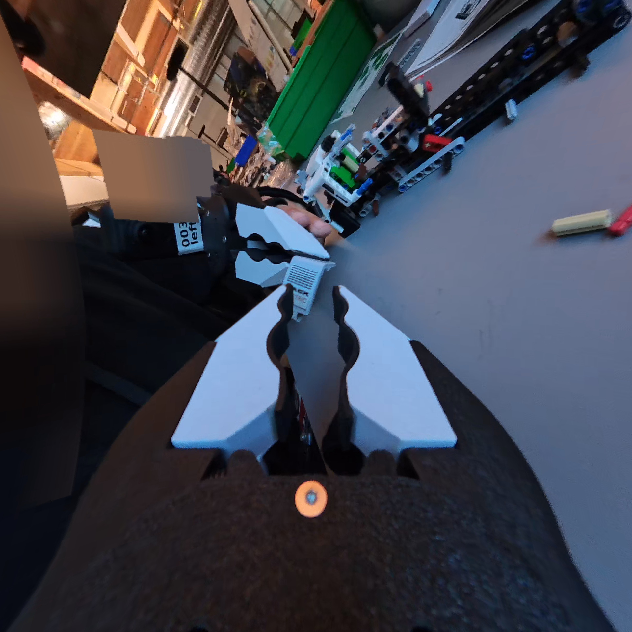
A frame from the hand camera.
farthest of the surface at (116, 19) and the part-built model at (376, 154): surface at (116, 19)
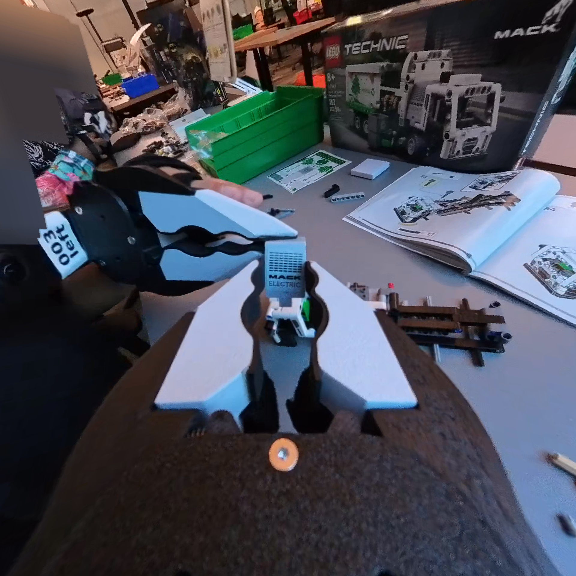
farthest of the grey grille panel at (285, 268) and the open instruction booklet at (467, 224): open instruction booklet
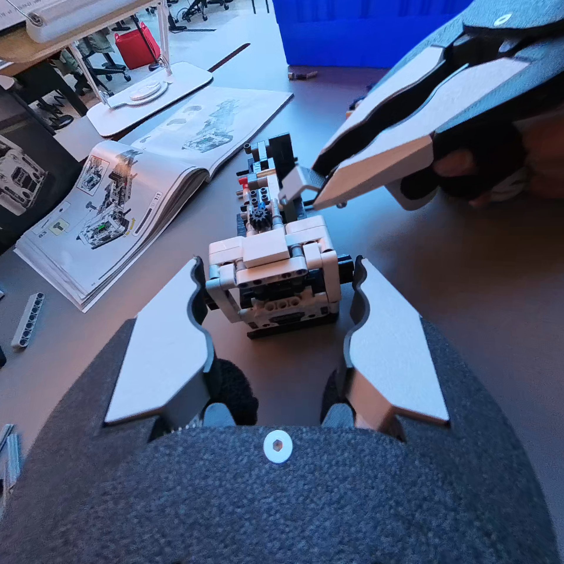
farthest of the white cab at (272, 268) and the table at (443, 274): table
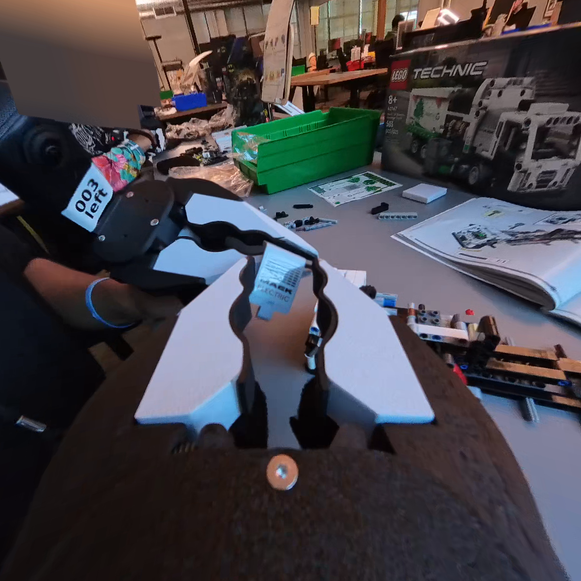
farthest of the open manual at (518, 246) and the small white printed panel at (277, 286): open manual
